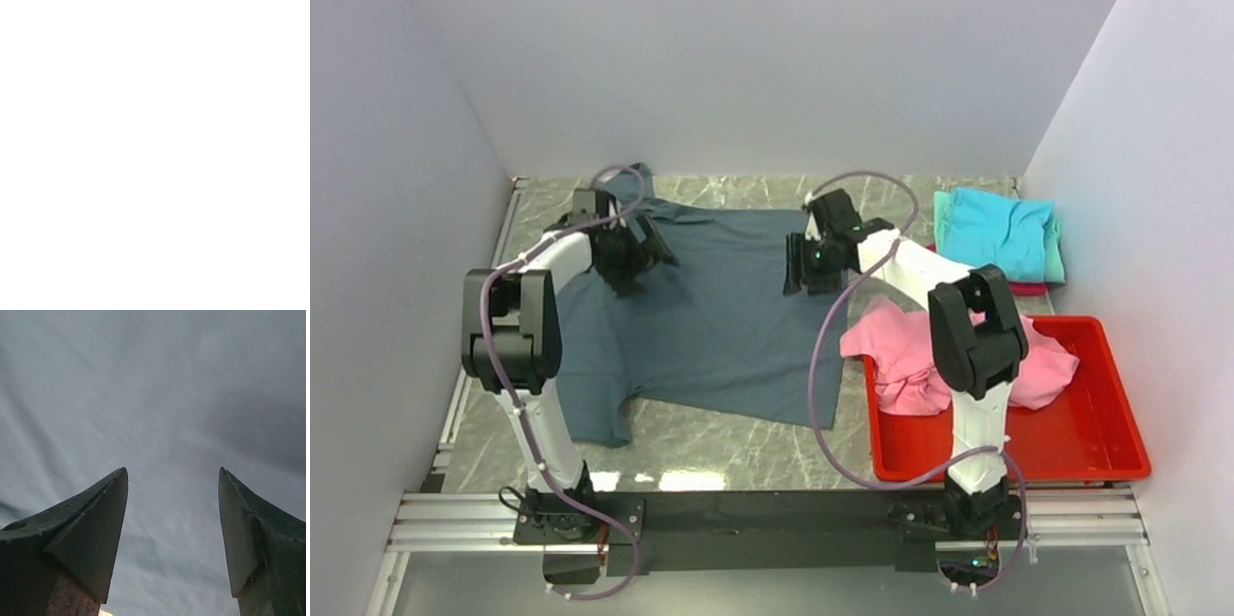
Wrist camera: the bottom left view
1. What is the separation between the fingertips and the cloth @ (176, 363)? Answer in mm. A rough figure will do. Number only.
73
